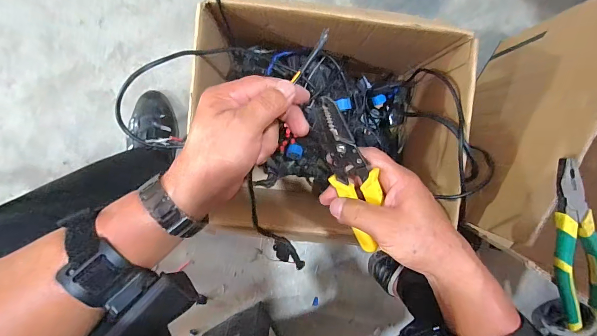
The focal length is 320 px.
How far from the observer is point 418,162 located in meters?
0.61

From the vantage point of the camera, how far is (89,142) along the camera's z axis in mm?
740

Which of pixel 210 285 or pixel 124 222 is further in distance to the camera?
pixel 210 285

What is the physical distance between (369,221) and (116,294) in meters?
0.20

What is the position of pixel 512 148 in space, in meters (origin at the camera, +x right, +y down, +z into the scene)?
(0.337, -0.030, 0.477)

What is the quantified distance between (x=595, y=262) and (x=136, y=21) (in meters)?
0.90

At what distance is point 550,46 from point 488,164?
25.8 centimetres

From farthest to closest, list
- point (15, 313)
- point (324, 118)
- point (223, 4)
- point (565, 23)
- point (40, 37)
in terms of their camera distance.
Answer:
point (40, 37), point (565, 23), point (223, 4), point (324, 118), point (15, 313)

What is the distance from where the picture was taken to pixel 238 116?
0.801 feet

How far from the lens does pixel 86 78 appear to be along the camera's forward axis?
2.372 feet

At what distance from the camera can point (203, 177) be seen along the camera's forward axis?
0.25m

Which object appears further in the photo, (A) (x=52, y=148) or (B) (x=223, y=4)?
(A) (x=52, y=148)

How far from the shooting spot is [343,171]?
0.31m

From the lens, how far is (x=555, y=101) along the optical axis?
441 millimetres

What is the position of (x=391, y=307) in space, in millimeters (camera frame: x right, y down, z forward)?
(219, 322, 741)

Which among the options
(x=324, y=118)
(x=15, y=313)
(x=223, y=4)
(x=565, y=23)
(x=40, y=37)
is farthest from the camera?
(x=40, y=37)

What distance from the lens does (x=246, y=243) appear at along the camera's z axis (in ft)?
2.48

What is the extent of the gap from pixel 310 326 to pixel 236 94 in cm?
68.0

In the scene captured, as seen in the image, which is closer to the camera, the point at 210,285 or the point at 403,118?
the point at 403,118

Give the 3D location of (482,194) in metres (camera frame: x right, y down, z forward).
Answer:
(0.298, 0.042, 0.497)

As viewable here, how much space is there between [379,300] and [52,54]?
0.91m

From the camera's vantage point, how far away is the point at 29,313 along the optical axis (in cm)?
22.3

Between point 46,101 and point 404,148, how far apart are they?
2.583 feet
